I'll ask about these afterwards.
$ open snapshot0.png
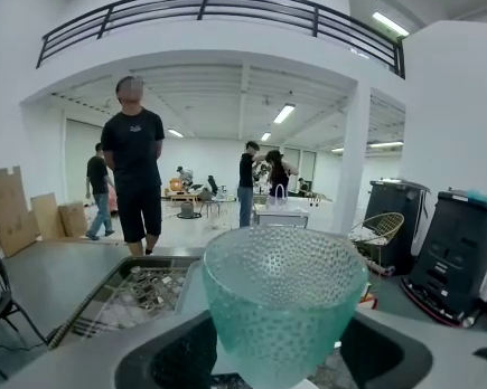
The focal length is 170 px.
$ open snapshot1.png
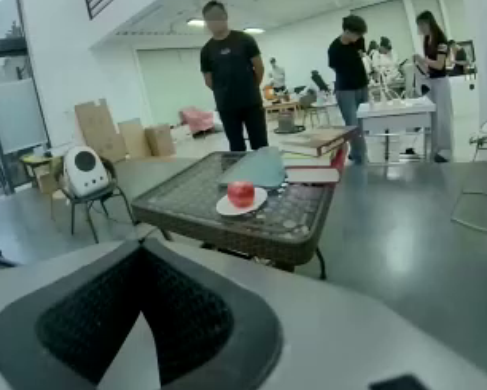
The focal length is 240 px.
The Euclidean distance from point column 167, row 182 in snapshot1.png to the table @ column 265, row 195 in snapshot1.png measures 0.45m.
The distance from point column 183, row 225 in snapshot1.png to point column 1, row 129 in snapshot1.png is 4.10m.
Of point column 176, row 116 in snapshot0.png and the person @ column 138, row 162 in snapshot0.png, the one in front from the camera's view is the person @ column 138, row 162 in snapshot0.png.
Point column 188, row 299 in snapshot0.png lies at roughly 0.32m from the camera.
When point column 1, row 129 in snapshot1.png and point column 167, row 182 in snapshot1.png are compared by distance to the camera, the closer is point column 167, row 182 in snapshot1.png.
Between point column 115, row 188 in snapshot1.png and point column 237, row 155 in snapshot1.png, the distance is 1.12m.
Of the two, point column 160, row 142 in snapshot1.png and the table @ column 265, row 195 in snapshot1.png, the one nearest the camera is the table @ column 265, row 195 in snapshot1.png.
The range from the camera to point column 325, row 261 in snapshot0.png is 0.08m.
